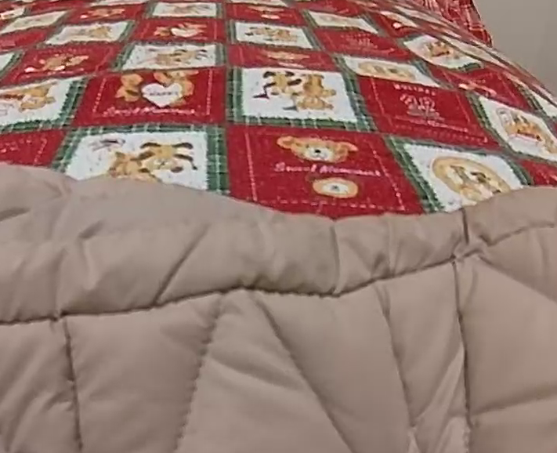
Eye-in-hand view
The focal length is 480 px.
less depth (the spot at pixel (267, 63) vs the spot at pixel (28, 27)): spot at pixel (267, 63)
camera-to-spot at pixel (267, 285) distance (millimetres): 123
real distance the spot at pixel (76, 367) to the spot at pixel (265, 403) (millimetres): 45
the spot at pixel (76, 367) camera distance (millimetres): 101
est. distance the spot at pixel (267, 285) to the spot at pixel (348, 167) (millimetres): 142
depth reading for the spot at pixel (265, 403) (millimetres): 106
